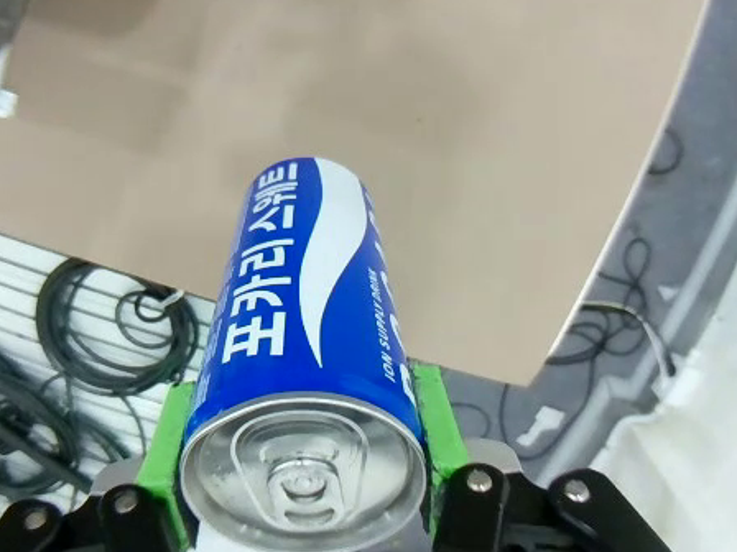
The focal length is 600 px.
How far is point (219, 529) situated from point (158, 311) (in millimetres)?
506

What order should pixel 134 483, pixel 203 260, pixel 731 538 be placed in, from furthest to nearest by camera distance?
pixel 731 538 → pixel 203 260 → pixel 134 483

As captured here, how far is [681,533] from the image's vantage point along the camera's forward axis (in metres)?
1.332

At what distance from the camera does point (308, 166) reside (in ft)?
0.675

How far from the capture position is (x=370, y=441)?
0.120 meters

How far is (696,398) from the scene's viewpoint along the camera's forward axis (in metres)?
1.492

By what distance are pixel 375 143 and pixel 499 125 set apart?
0.304 feet

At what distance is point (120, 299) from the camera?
0.585m

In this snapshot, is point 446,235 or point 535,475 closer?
point 446,235

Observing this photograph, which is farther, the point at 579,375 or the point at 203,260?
the point at 579,375

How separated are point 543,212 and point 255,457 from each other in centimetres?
38.5

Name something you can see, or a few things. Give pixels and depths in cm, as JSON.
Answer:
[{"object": "can", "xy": [305, 339], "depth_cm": 12.7}]

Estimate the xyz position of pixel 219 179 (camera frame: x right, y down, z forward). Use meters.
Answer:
(-0.107, -0.069, 0.419)

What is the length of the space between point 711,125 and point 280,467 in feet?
5.471

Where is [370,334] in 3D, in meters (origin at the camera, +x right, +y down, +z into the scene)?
(0.001, 0.013, 0.137)

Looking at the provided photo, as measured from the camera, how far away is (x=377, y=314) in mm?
146

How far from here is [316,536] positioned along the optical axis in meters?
0.129

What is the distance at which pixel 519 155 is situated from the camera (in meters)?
0.437
